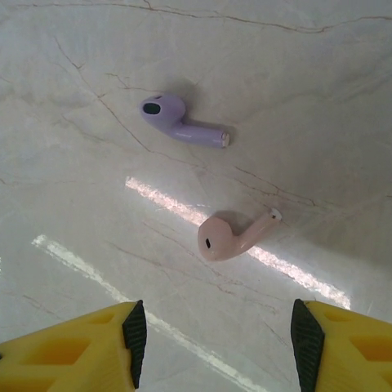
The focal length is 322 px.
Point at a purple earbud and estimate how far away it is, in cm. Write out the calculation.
Location: (180, 118)
Endpoints: (146, 99), (219, 147)
Span in pixels = √((219 − 146)² + (147 − 99)²) = 87 px
Actual span ≈ 2.9 cm
Depth = focal length × actual span / span in pixels = 322 × 2.9 / 87 = 10.7 cm
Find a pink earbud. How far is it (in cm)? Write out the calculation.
Location: (229, 237)
Endpoints: (198, 239), (266, 232)
Span in pixels = √((266 − 198)² + (239 − 232)²) = 68 px
Actual span ≈ 2.6 cm
Depth = focal length × actual span / span in pixels = 322 × 2.6 / 68 = 12.3 cm
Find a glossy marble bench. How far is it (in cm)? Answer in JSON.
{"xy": [380, 98], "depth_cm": 9.6}
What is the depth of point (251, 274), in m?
0.126
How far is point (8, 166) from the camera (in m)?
0.158
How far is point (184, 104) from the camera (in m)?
0.115
